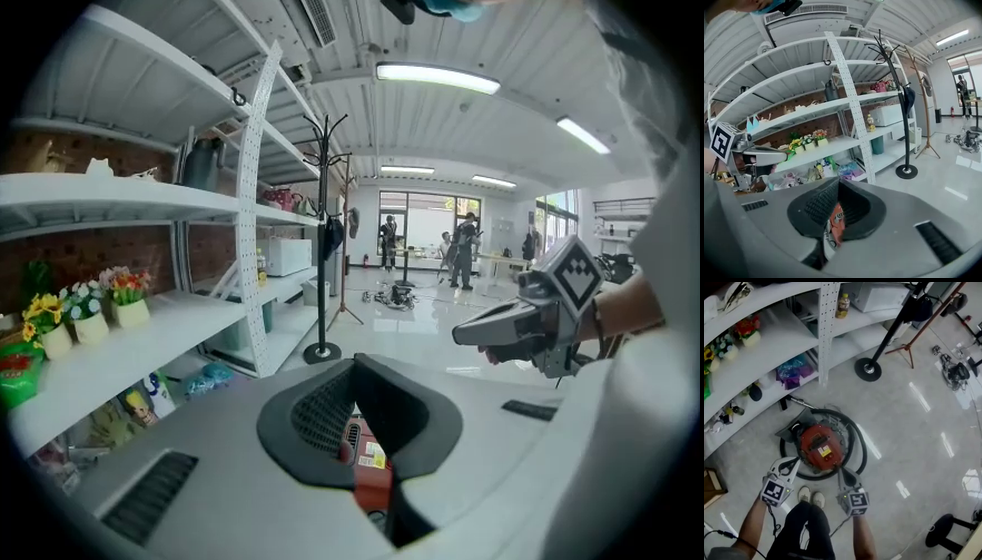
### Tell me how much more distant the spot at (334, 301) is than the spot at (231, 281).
approximately 5.6 ft

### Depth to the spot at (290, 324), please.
approximately 4.3 ft

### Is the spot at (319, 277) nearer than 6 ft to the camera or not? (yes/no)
yes

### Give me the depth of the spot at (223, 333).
approximately 2.9 ft

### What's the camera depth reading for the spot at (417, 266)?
approximately 16.1 ft

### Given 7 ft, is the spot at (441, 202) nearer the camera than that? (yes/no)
no

